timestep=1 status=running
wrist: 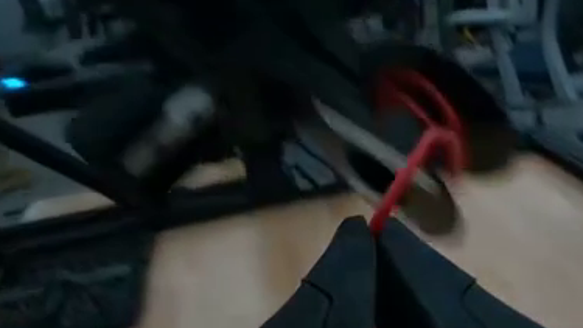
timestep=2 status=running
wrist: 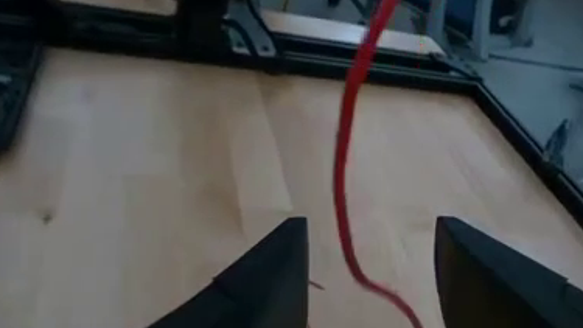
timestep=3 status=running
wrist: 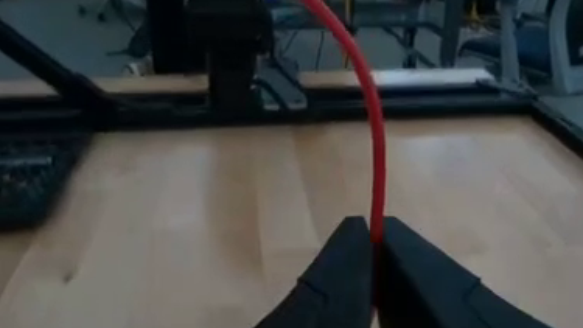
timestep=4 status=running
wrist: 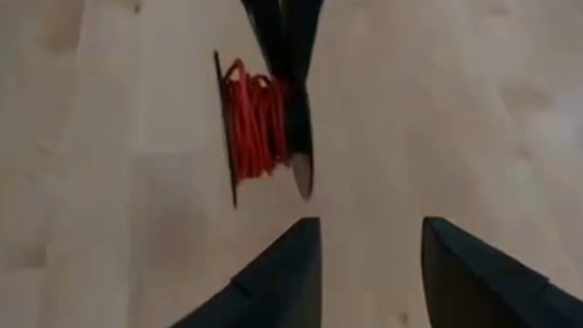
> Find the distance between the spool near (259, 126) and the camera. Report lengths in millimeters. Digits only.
212
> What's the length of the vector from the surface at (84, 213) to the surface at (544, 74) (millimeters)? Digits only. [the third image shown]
1844
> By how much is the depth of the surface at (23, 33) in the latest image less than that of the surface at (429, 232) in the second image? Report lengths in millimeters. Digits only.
72
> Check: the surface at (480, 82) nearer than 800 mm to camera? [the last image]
yes
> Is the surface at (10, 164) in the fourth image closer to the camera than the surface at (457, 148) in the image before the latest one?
yes
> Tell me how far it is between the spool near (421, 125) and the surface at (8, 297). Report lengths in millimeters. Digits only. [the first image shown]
505
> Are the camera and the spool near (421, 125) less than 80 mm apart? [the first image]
no
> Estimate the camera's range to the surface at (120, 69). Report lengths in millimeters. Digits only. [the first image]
1002
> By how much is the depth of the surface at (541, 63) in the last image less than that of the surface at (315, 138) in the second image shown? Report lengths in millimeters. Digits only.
117
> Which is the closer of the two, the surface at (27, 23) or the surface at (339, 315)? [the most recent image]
surface at (339, 315)
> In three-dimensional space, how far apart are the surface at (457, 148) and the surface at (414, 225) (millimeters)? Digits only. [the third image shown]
164
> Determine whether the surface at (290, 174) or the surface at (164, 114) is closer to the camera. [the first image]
surface at (164, 114)
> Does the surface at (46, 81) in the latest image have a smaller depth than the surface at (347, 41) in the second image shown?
yes
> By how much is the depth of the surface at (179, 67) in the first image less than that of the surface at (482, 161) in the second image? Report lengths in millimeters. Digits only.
329
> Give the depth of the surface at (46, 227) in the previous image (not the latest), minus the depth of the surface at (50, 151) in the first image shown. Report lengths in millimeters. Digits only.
-185
